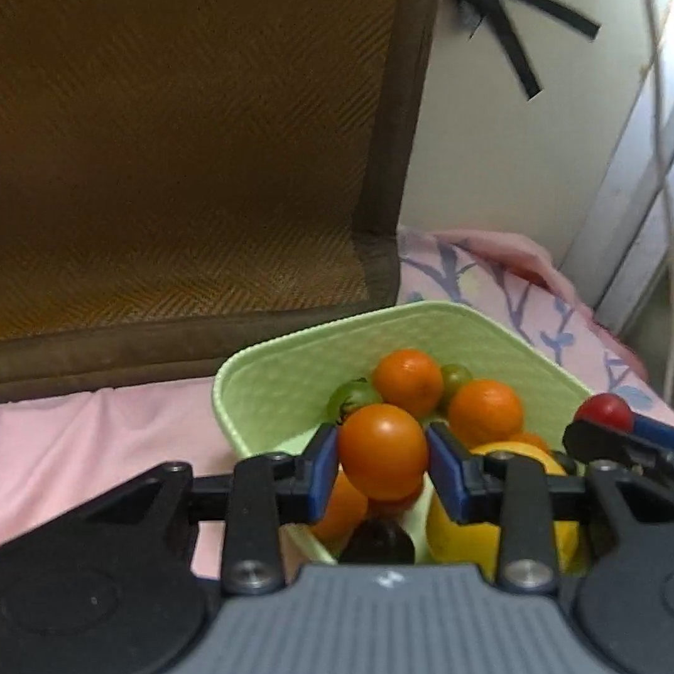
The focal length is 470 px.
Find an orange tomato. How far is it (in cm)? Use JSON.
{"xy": [382, 449], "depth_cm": 13.8}
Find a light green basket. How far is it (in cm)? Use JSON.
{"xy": [277, 377], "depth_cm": 20.9}
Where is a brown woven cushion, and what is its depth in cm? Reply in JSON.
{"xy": [126, 113], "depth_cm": 20.5}
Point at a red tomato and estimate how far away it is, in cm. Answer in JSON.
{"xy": [603, 411], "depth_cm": 18.7}
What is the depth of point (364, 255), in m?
0.342
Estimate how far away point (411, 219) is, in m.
0.377
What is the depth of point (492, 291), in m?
0.401
